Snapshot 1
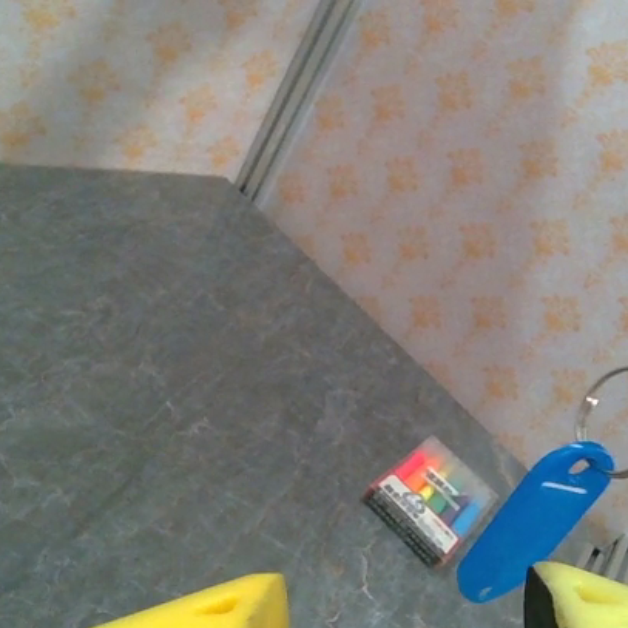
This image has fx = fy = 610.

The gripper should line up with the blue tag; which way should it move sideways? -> Right
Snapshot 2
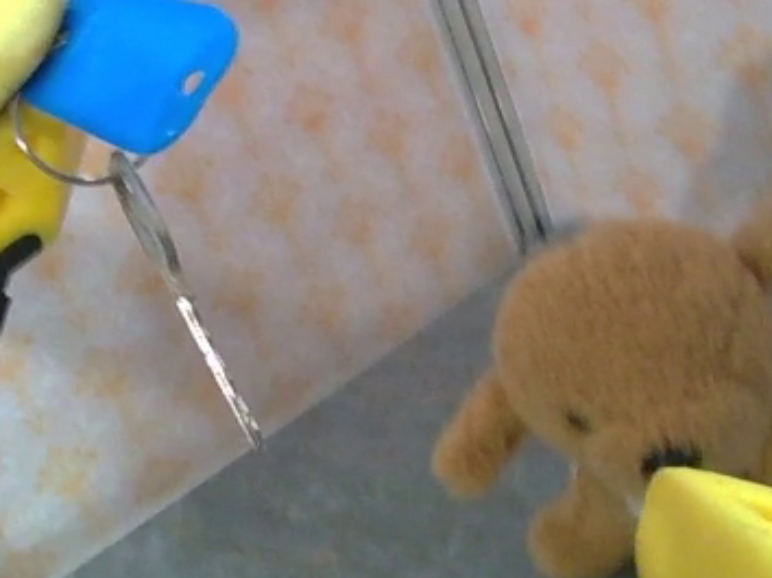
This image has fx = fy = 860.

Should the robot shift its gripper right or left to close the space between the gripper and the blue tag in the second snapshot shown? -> Left
